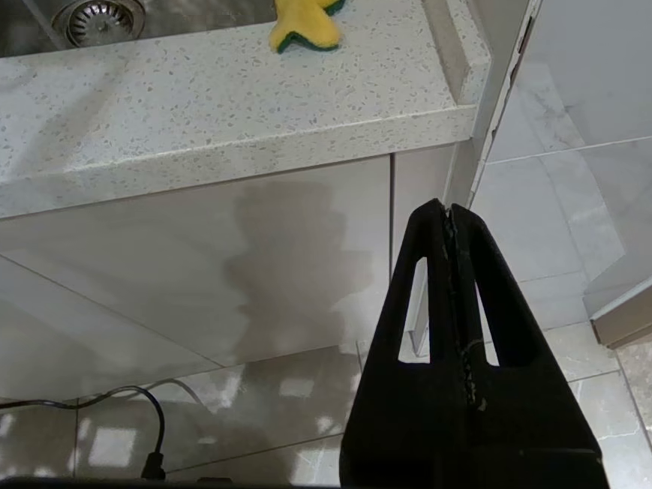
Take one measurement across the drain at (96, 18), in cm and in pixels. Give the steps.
True size ≈ 11.3 cm
Endpoints: (53, 25), (144, 12)
Size in the image = sqrt((144 - 53)^2 + (25 - 12)^2) = 92 px
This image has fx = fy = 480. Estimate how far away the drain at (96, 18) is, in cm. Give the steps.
Depth = focal length * true size / size in the image = 480 * 11.3 / 92 = 59.0 cm
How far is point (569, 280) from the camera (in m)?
0.71
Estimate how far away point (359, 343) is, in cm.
100.5
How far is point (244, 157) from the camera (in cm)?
30.9
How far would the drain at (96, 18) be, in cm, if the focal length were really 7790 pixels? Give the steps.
Depth = focal length * true size / size in the image = 7790 * 11.3 / 92 = 956.8 cm
